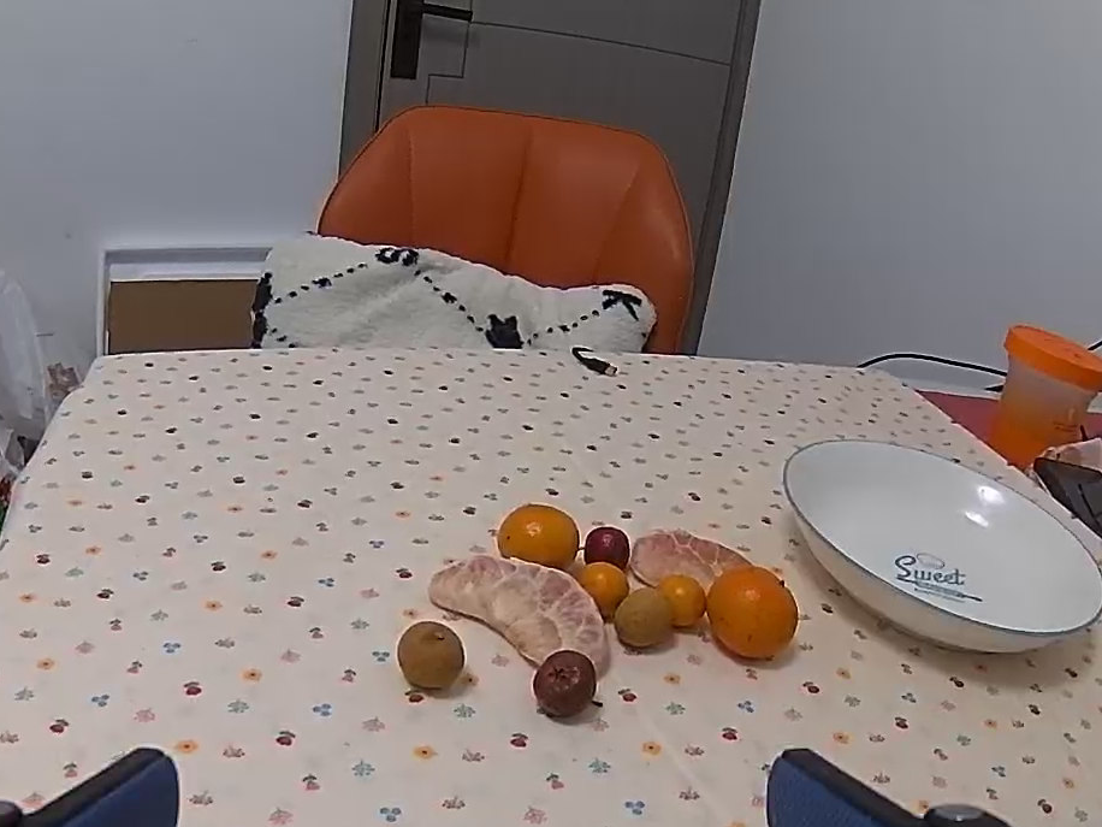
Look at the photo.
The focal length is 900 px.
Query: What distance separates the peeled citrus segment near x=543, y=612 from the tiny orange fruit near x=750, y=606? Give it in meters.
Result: 0.093
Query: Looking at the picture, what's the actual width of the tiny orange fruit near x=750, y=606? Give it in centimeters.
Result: 4.1
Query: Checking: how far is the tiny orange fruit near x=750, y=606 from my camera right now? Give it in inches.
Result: 15.2
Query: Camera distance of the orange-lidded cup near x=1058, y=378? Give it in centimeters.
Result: 61.6
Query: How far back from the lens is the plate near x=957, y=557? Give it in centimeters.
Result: 49.3
